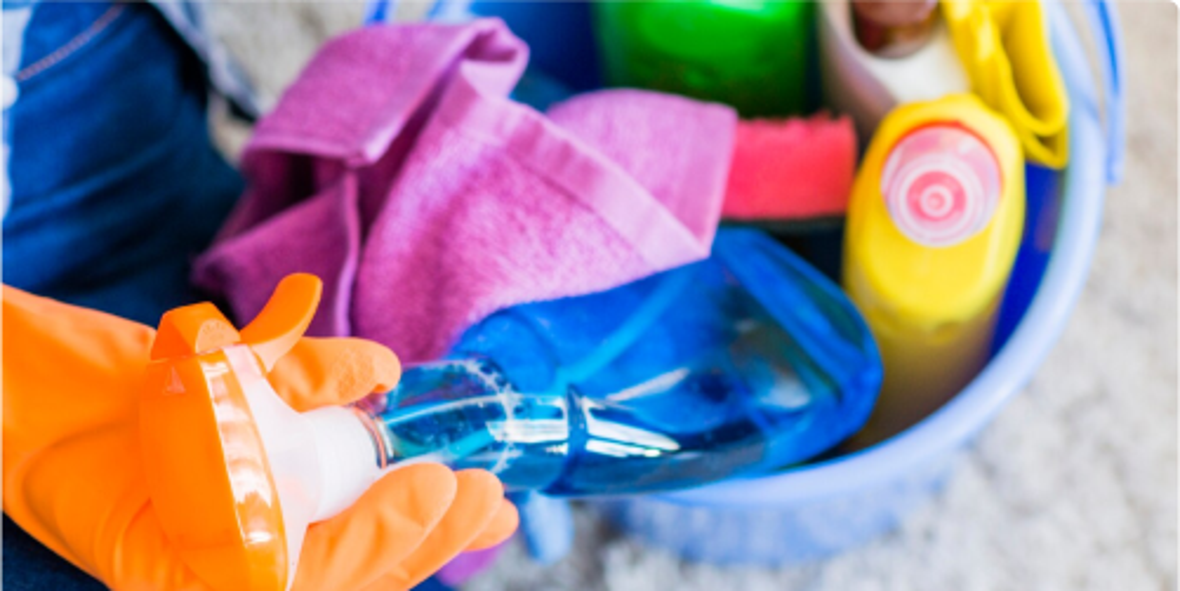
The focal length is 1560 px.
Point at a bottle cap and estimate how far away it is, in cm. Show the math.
Position in the image: (940, 184)
Edge pixels: (931, 246), (950, 123)
Span in pixels = √((950 - 931)² + (246 - 123)²) = 124 px
Actual span ≈ 5.3 cm
Depth = focal length × actual span / span in pixels = 1560 × 5.3 / 124 = 66.7 cm
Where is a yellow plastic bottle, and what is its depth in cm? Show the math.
Position in the image: (933, 248)
Edge pixels: (905, 427), (955, 95)
Span in pixels = √((955 - 905)² + (427 - 95)²) = 336 px
Actual span ≈ 14.6 cm
Depth = focal length × actual span / span in pixels = 1560 × 14.6 / 336 = 67.8 cm
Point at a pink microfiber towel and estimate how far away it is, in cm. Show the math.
Position in the image: (460, 189)
Edge pixels: (239, 208), (728, 165)
Span in pixels = √((728 - 239)² + (208 - 165)²) = 491 px
Actual span ≈ 22.2 cm
Depth = focal length × actual span / span in pixels = 1560 × 22.2 / 491 = 70.5 cm
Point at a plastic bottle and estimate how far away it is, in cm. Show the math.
Position in the image: (648, 380)
Edge pixels: (380, 427), (874, 347)
Span in pixels = √((874 - 380)² + (427 - 347)²) = 500 px
Actual span ≈ 21.5 cm
Depth = focal length × actual span / span in pixels = 1560 × 21.5 / 500 = 67.1 cm
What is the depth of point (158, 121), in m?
0.745
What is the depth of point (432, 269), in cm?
69.3
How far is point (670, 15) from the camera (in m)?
0.759
